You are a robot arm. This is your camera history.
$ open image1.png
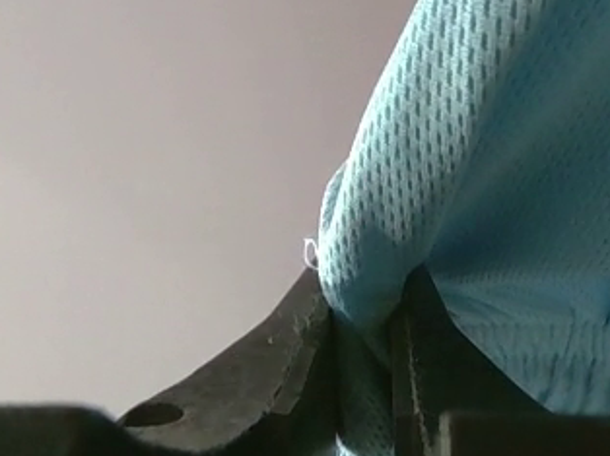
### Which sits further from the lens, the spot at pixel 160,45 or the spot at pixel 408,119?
I think the spot at pixel 160,45.

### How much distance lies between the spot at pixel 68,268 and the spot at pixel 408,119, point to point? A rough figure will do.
Looks like 699mm.

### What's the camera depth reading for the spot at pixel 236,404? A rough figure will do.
About 79mm from the camera.

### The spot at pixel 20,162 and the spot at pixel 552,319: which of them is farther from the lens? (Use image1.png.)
I think the spot at pixel 20,162.

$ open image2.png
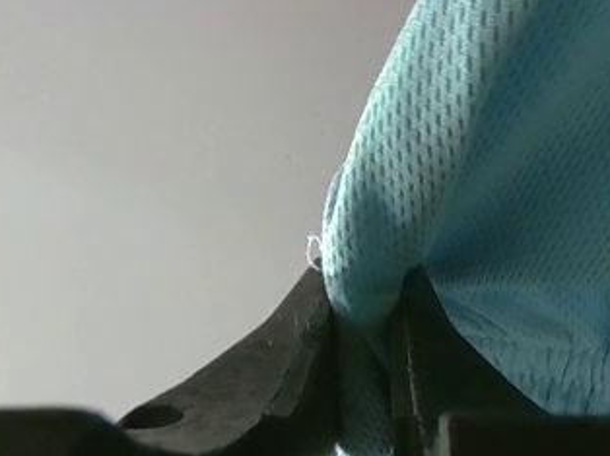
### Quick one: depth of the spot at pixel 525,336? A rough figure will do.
Roughly 157mm from the viewpoint.

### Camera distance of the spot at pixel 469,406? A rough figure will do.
76mm.

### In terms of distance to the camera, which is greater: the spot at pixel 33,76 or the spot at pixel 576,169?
The spot at pixel 33,76 is the more distant one.

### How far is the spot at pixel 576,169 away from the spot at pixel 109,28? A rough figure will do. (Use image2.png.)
Around 697mm.

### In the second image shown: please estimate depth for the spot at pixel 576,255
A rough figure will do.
I'd estimate 149mm.

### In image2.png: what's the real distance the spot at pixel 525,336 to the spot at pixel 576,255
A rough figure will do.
roughly 21mm

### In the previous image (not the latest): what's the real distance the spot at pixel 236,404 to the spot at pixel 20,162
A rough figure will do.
That's roughly 731mm.

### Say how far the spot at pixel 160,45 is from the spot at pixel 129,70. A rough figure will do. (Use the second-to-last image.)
Estimated: 38mm.

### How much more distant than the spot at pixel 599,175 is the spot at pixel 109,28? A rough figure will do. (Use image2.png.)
It's 625mm deeper.

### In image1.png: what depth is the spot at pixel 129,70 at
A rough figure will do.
About 741mm from the camera.

